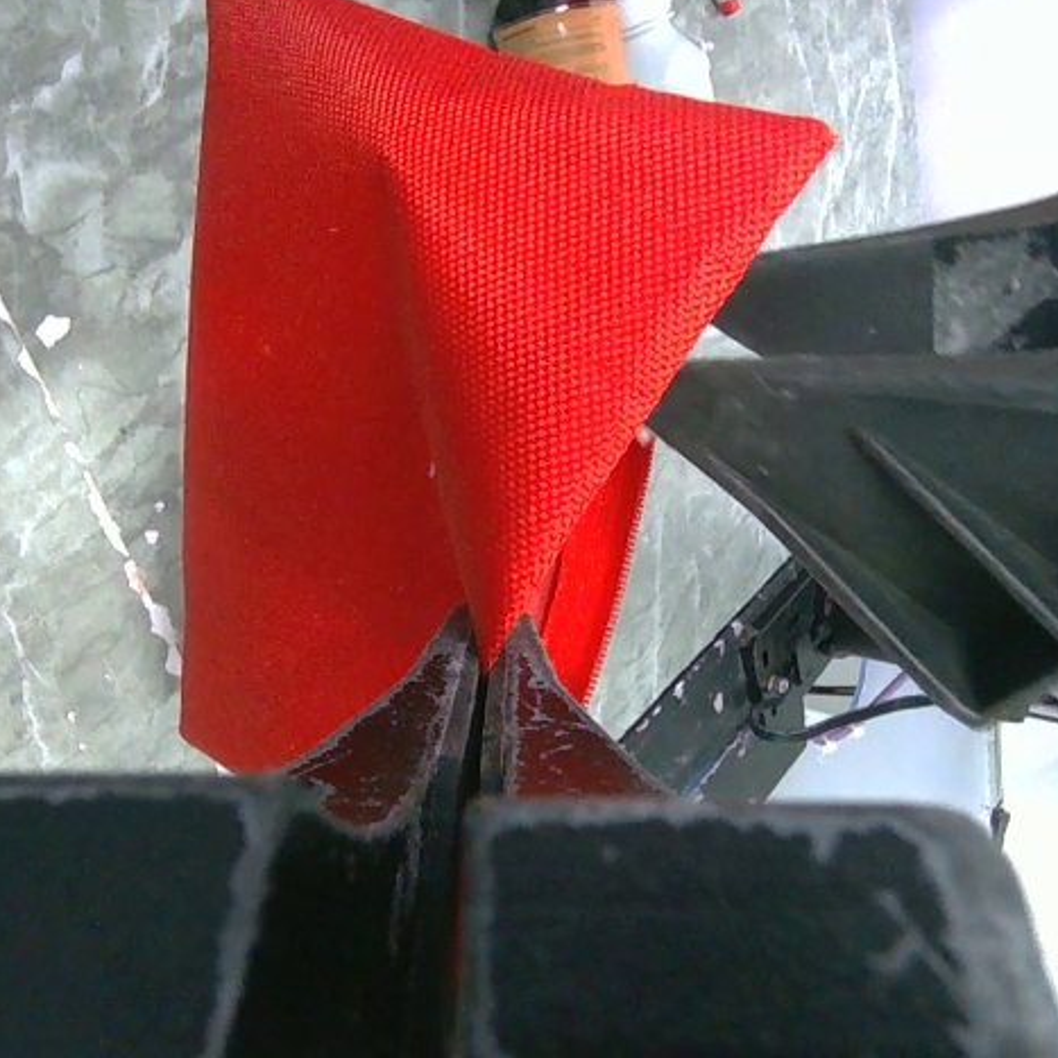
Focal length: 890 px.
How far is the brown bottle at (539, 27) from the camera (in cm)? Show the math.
Real size ≈ 4.3 cm
Edge pixels: (495, 27), (619, 27)
Size in the image = 619 − 495 = 124 px
Distance from the camera = focal length × real size / size in the image = 890 × 4.3 / 124 = 30.9 cm
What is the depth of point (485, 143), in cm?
11.6
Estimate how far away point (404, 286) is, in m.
0.121
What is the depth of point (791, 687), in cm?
51.8
